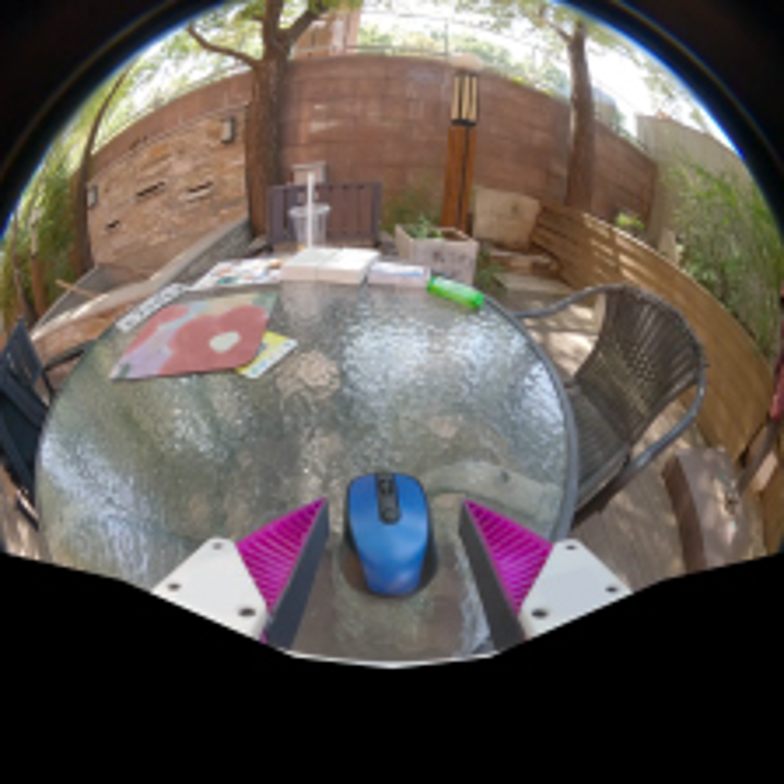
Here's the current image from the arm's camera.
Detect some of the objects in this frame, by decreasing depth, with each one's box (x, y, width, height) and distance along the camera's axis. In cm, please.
wooden planter box: [396, 224, 84, 63]; 165.0 cm
wooden bench: [266, 182, 116, 66]; 108.3 cm
black wicker chair: [514, 284, 193, 241]; 63.9 cm
clear plastic cup: [290, 203, 39, 45]; 53.1 cm
white book: [368, 262, 62, 25]; 49.4 cm
white book: [280, 248, 98, 36]; 49.3 cm
green bottle: [427, 276, 56, 32]; 46.7 cm
floral mouse pad: [112, 290, 164, 88]; 37.1 cm
blue computer mouse: [343, 472, 91, 126]; 17.2 cm

